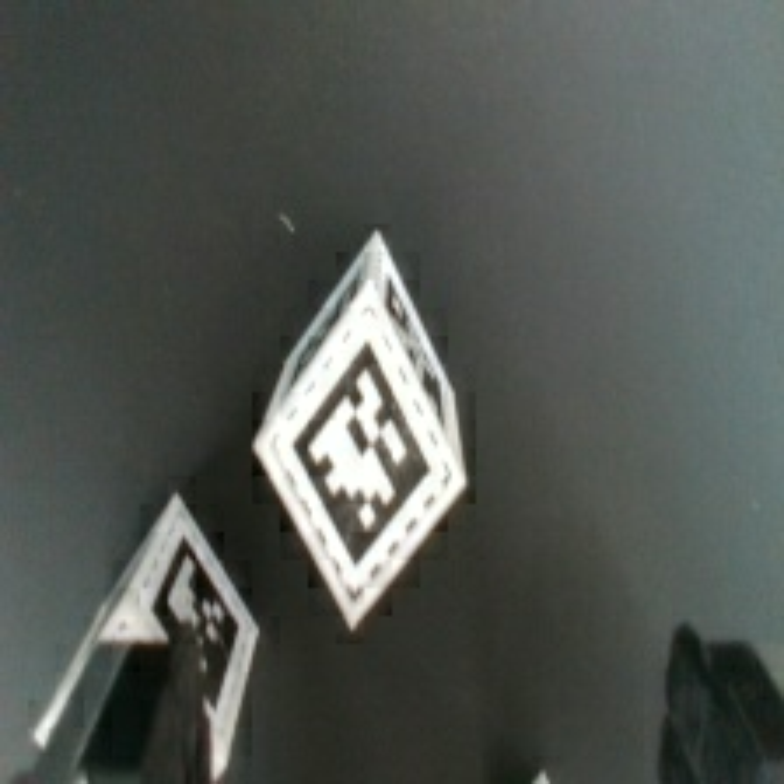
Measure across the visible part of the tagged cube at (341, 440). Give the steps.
Actual size ≈ 4.6 cm
Edge pixels: (269, 477), (451, 386)
Apparent size = √((451 − 269)² + (477 − 386)²) = 203 px
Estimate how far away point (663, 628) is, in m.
0.15
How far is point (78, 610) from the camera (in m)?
0.15
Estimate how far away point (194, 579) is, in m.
0.14
